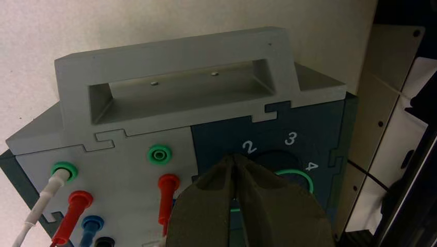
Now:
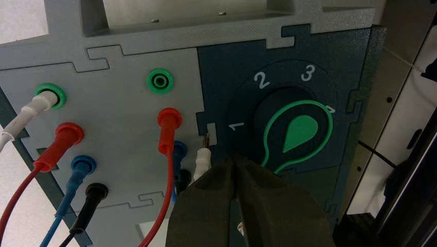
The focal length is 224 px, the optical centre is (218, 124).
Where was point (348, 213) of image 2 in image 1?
[346, 230]
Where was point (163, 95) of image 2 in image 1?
[162, 165]
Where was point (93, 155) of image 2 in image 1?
[100, 214]
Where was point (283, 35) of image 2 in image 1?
[266, 111]
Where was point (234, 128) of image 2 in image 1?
hidden
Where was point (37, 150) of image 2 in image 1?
[52, 214]
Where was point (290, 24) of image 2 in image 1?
[272, 102]
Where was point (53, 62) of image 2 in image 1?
[67, 145]
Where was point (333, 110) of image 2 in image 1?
[316, 166]
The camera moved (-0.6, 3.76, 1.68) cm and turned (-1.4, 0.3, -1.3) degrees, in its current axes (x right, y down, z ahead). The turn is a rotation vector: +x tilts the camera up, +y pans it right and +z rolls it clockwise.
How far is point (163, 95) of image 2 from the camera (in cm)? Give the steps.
In image 1: (162, 165)
Lens distortion: small
Corrected for the turn = (162, 165) rotated by (1.4, -0.3, 1.3) degrees = (160, 158)
Disparity in y = 158 − 95 = 63 px
Pixels from centre = 158 − 124 = 34 px
Depth = (focal length × move down − pixels from centre × move ahead) / disparity = (224 × 3.76 − 34 × 1.68) / 63 = (842.24 − 57.12) / 63 = 785.12 / 63 = 12.5 cm
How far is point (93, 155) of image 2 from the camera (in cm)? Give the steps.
In image 1: (100, 214)
Lens distortion: small
Corrected for the turn = (100, 214) rotated by (1.4, -0.3, 1.3) degrees = (98, 205)
Disparity in y = 205 − 155 = 50 px
Pixels from centre = 205 − 124 = 81 px
Depth = (focal length × move down − pixels from centre × move ahead) / disparity = (224 × 3.76 − 81 × 1.68) / 50 = (842.24 − 136.08) / 50 = 706.16 / 50 = 14.1 cm
